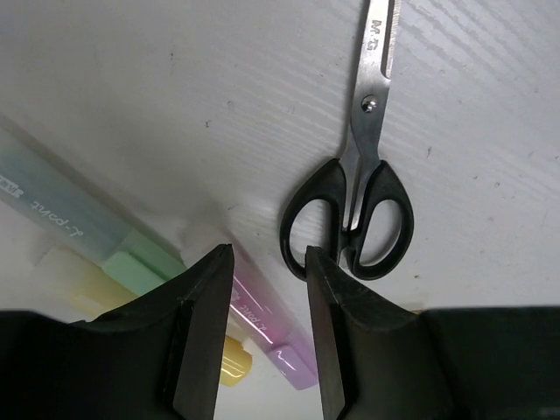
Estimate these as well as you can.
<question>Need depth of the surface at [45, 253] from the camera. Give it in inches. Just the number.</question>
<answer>6.1</answer>
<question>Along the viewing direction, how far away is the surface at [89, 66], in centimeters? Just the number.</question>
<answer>12.0</answer>
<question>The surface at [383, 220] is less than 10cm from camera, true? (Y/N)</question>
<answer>N</answer>
